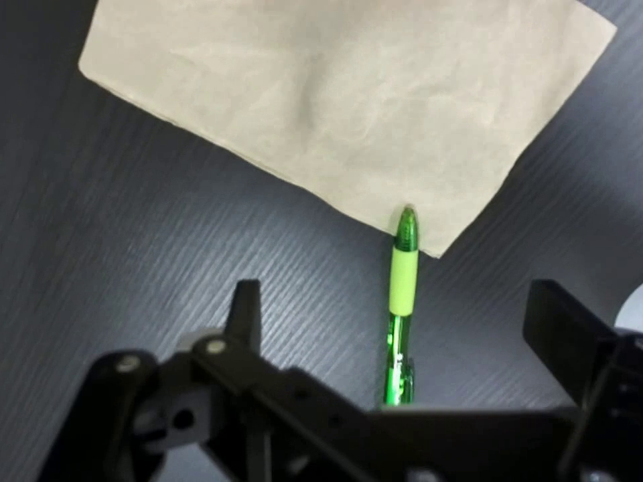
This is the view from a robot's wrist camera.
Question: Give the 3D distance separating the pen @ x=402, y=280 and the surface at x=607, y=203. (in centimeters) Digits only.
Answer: 9.1

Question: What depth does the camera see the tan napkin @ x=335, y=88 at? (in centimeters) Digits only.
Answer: 19.5

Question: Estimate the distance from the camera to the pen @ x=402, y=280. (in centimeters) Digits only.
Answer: 22.2

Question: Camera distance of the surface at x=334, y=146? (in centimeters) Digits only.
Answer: 20.5

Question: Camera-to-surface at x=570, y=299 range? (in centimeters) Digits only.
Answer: 14.2

